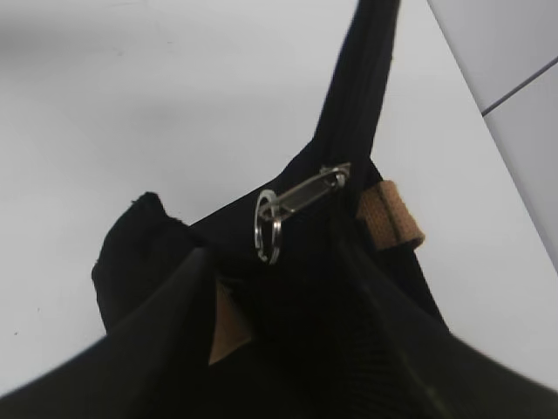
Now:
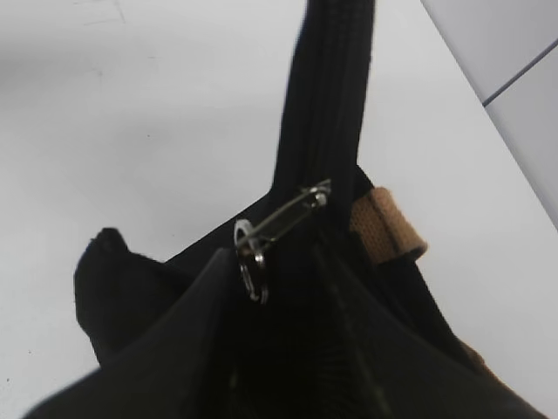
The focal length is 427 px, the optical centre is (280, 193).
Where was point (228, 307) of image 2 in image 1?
on the gripper
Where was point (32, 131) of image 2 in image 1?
[52, 104]
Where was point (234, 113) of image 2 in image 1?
[246, 102]
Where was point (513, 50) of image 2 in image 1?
[516, 64]
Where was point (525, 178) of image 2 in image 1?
[515, 187]
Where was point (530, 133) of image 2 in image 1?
[524, 145]
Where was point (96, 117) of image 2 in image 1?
[114, 95]
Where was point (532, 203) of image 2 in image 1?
[520, 211]
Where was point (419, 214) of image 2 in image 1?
[414, 213]
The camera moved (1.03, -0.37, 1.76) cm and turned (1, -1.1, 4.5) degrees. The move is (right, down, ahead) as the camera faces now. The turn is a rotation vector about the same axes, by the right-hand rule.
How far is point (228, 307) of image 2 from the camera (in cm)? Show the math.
In image 1: it moves with the camera, so can't triangulate
Depth by eye ~ 9.8 cm
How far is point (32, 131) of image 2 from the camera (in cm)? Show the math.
In image 1: (52, 104)
Lens distortion: small
Corrected for the turn = (52, 104) rotated by (-1, 1.1, -4.5) degrees = (57, 130)
Shift in x = 57 - 32 = 25 px
Pixels from centre = 57 - 280 = -223 px
Depth = (focal length * move right - pixels from centre * move ahead) / shift = (427 * 1.03 - (-223) * 1.76) / 25 = (439.81 - (-392.48)) / 25 = 832.29 / 25 = 33.3 cm
